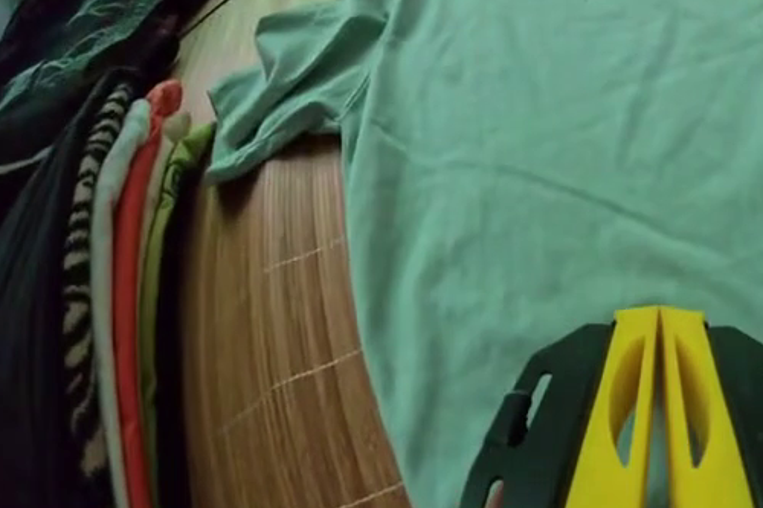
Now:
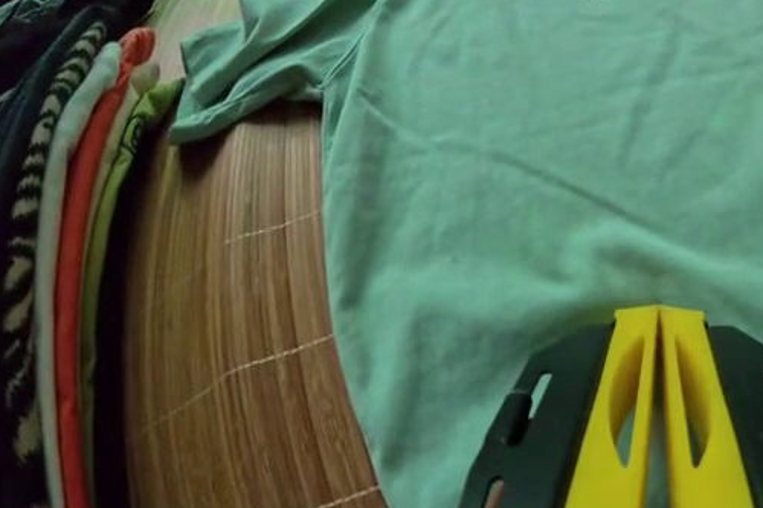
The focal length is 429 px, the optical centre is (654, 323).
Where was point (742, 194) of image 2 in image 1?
[744, 181]
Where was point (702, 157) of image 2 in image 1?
[702, 147]
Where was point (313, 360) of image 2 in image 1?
[347, 372]
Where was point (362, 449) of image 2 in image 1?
[389, 450]
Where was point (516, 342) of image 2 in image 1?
[523, 348]
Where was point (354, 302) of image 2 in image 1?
[377, 318]
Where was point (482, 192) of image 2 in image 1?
[489, 205]
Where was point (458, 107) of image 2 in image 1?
[464, 125]
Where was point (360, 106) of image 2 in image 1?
[374, 134]
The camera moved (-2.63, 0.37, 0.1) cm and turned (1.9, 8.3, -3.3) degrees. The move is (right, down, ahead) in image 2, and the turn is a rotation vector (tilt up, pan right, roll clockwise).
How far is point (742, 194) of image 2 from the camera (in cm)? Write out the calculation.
In image 1: (744, 181)
Lens distortion: small
With the camera's turn undone = (744, 181) rotated by (-1.9, -8.3, 3.3) degrees = (687, 203)
Shift in x = 687 - 742 = -55 px
Pixels from centre = 687 - 654 = 33 px
Depth = (focal length * move right - pixels from centre * move ahead) / shift = (429 * (-2.63) - 33 * 0.1) / (-55) = (-1128.27 - 3.3) / (-55) = -1131.57 / (-55) = 20.6 cm
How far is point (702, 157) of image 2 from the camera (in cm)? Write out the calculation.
In image 1: (702, 147)
Lens distortion: too large to triangulate
Estimated depth ≈ 21.5 cm
